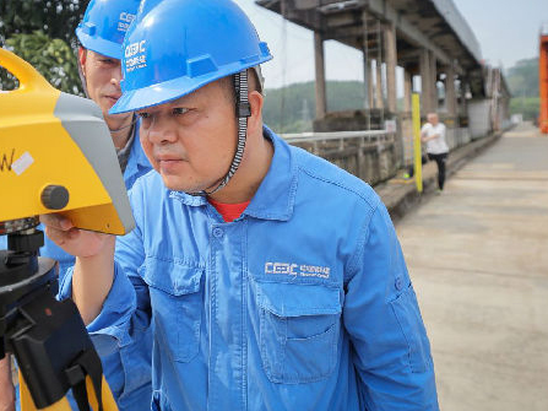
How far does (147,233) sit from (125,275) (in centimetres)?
15

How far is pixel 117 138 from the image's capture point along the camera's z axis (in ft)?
5.92

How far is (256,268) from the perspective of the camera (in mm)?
1151

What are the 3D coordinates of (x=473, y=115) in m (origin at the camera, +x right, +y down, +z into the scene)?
(12.92, -6.00, 39.92)

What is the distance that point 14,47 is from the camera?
6.20 meters

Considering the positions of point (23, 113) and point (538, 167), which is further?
point (538, 167)

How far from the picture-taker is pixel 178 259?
121 cm

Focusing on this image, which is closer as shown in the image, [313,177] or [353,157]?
[313,177]

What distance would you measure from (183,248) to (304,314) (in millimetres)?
298

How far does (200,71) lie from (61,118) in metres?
0.44

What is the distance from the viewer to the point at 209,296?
1177 mm

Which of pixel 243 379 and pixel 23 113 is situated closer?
pixel 23 113

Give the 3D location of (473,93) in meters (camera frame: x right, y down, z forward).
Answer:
(14.32, -8.28, 44.23)

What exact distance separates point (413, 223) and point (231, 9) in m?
6.45

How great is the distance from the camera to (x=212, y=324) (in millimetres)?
1168

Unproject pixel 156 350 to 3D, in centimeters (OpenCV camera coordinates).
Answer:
(-27, 33, 126)

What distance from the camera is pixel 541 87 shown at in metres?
42.8

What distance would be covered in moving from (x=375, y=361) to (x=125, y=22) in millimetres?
1339

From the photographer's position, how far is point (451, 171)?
550 inches

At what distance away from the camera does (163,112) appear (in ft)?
3.49

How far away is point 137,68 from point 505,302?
3.88 metres

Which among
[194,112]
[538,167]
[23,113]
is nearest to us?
[23,113]

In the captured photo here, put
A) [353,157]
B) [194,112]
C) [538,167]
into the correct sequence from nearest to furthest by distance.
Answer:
[194,112] < [353,157] < [538,167]
